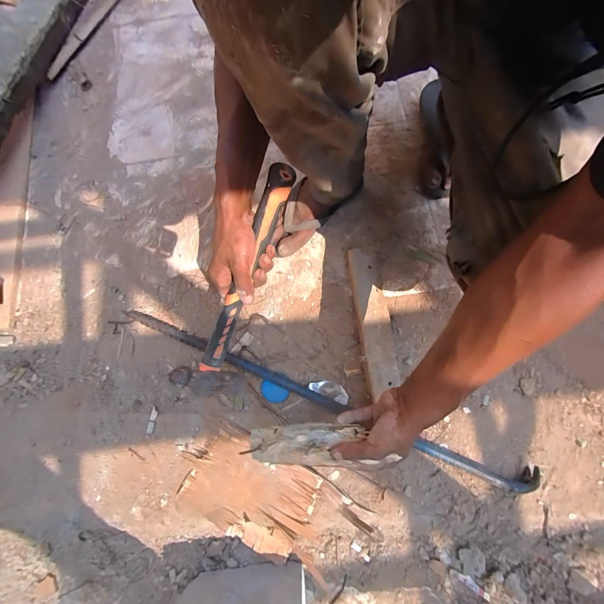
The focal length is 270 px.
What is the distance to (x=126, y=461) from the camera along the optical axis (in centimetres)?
47.9

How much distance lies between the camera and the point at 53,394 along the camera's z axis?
0.510 metres

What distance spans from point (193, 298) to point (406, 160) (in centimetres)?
55.1

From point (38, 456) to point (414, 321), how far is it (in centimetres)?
73.3

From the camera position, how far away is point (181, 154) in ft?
2.011

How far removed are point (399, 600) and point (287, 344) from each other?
46.8cm

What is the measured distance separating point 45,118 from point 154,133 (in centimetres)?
24.4

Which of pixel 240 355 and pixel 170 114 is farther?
pixel 170 114

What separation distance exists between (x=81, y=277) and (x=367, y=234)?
603mm

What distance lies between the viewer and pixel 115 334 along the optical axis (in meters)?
0.544

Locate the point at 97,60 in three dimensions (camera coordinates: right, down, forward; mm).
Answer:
(-505, -597, 662)

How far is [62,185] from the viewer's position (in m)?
0.599

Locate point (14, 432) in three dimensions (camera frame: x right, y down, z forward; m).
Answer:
(-0.514, 0.234, 0.480)

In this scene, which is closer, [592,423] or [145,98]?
[592,423]

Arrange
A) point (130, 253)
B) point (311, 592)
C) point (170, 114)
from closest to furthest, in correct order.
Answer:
1. point (311, 592)
2. point (130, 253)
3. point (170, 114)

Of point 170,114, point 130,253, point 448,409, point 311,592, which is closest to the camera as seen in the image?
point 448,409

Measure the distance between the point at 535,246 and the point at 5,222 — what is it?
35.26 inches

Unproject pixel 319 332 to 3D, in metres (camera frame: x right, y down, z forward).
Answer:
(0.036, 0.062, 0.543)

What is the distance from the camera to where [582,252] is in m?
0.215

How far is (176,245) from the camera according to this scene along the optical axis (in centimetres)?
57.4

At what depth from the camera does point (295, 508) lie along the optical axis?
453mm

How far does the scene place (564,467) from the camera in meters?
0.487

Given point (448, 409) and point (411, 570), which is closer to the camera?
point (448, 409)
